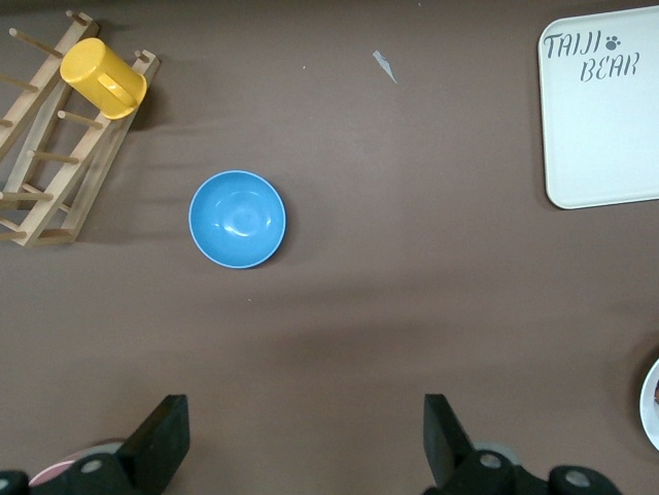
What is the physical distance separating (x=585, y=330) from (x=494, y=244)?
0.194 metres

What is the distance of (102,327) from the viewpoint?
0.619 m

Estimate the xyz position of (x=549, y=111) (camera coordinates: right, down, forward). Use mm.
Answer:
(311, -201, 567)

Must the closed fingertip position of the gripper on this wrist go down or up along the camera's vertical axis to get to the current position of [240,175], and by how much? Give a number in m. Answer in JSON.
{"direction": "up", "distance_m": 0.168}

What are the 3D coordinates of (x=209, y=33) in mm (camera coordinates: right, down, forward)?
(-177, -313, 568)

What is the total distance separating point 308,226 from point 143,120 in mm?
288

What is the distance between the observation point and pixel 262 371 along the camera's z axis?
620 mm

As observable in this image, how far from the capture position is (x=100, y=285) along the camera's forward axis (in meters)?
0.612

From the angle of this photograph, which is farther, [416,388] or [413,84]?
[416,388]

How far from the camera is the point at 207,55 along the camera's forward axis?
22.49 inches

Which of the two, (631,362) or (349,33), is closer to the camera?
(349,33)

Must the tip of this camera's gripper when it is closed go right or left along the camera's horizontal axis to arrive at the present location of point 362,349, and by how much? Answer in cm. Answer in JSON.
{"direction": "right", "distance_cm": 5.7}

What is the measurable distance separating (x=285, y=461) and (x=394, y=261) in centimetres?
36.5

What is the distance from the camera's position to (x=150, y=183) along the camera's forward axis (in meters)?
0.593

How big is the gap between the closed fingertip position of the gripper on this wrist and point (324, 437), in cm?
52.0

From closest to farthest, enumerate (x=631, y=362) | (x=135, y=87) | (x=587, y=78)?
(x=135, y=87) → (x=587, y=78) → (x=631, y=362)

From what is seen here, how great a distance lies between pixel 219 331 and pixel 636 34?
2.415ft

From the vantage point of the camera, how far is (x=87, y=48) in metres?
0.479

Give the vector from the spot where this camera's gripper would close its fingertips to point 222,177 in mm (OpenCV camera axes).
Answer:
(-143, -166, 391)

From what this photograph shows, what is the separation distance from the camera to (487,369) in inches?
24.07

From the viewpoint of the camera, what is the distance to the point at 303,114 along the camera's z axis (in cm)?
57.8

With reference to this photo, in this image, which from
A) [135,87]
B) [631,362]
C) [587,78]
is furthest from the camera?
[631,362]

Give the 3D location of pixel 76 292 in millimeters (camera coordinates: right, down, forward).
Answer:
(-398, 62, 614)

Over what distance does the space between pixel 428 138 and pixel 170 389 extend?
0.552 metres

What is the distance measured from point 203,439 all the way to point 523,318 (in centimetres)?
53.7

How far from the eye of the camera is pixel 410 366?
0.613 metres

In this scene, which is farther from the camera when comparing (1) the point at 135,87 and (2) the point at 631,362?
(2) the point at 631,362
